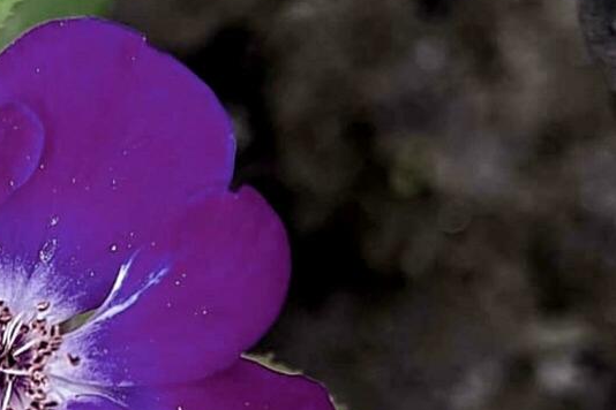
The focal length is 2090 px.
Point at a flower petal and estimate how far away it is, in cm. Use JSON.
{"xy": [103, 147], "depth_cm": 21.2}
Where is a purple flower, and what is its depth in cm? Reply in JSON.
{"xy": [1, 354], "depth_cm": 22.7}
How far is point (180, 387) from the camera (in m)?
0.22
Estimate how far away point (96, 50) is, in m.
0.21
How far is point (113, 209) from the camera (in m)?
0.21
